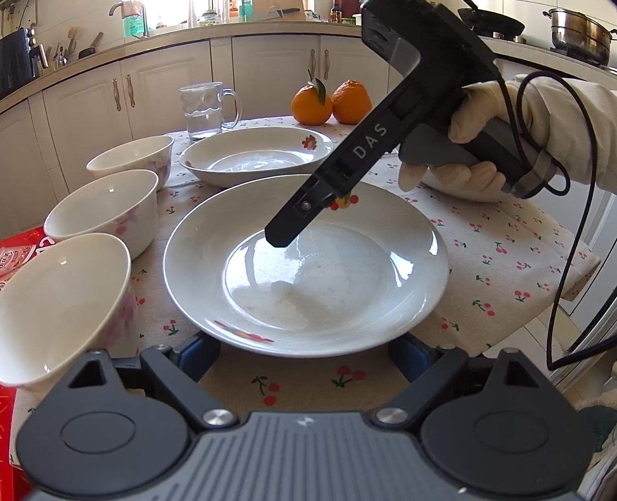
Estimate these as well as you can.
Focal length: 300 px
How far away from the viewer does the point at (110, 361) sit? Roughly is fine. 0.07 m from the camera.
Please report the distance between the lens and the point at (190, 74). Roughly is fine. It's 0.96 m away.
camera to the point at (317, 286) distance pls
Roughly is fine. 0.18 m from the camera.
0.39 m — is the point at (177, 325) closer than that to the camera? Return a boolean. true
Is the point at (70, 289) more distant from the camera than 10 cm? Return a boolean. true
